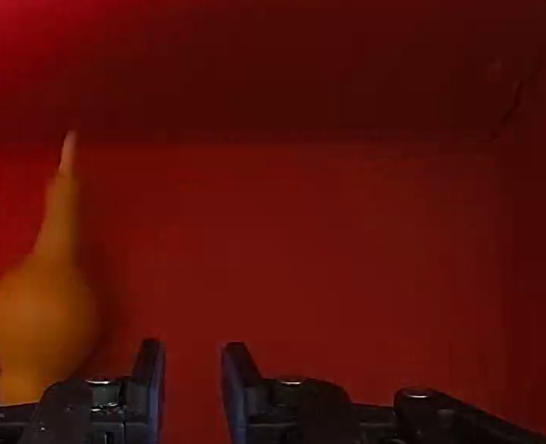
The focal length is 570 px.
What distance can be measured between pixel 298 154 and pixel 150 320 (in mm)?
84

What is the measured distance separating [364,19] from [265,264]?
9.9 centimetres

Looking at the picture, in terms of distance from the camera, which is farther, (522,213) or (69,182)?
(69,182)

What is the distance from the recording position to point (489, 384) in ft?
0.634

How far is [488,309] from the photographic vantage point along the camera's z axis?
197mm

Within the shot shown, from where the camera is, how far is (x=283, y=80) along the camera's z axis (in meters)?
0.179

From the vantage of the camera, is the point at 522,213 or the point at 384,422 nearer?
the point at 384,422

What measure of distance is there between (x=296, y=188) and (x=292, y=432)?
0.435 feet

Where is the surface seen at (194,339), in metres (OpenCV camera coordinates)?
(-0.028, 0.043, 0.208)

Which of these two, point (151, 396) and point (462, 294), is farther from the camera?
point (462, 294)

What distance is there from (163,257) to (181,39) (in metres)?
0.089

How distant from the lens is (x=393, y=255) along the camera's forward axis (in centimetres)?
20.7

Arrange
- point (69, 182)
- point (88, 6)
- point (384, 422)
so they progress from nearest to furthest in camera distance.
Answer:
point (384, 422), point (88, 6), point (69, 182)

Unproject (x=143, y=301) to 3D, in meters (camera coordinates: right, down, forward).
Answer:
(-0.049, 0.030, 0.213)

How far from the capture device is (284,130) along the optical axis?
21.4 centimetres

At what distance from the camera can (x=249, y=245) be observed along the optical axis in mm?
214

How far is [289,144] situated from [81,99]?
79mm

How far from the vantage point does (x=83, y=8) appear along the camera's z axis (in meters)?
0.141

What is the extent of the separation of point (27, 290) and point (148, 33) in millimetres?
95

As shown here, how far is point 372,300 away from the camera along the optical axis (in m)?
0.205

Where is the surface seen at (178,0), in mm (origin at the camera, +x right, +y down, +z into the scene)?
(-23, -57, 139)

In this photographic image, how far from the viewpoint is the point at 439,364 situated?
0.644 ft

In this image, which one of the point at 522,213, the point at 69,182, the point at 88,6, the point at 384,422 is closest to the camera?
the point at 384,422
